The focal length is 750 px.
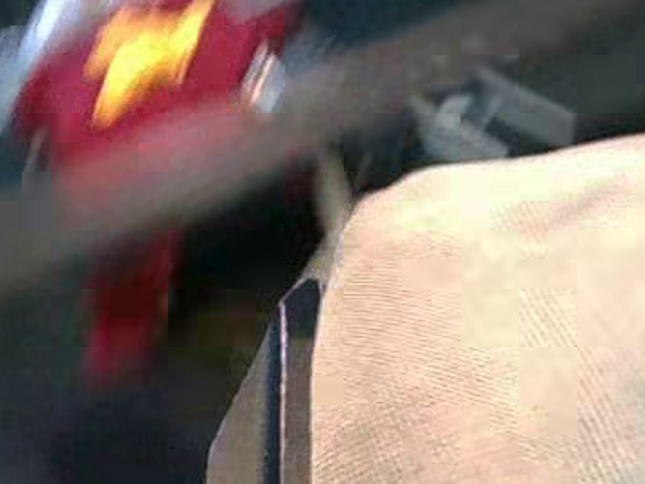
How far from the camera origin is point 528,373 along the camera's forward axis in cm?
7.3

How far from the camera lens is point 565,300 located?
0.079 meters

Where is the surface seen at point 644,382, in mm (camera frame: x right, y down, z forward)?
(30, 13, 72)

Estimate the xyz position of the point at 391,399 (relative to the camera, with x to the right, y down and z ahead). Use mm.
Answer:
(7, 15, 74)

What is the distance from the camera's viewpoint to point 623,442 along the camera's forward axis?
6.9 cm

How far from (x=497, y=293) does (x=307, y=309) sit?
21 mm

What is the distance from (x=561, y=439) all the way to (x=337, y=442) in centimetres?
2.1

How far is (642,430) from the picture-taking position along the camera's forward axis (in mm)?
69

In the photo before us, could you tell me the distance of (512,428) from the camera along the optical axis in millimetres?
70

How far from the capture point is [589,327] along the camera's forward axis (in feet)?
0.250

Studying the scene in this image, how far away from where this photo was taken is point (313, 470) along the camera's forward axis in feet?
0.236

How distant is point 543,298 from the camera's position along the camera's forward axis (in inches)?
3.13

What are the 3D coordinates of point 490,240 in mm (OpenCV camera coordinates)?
(19, 0, 87)

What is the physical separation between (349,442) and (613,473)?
2.4 cm

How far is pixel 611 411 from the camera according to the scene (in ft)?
0.230
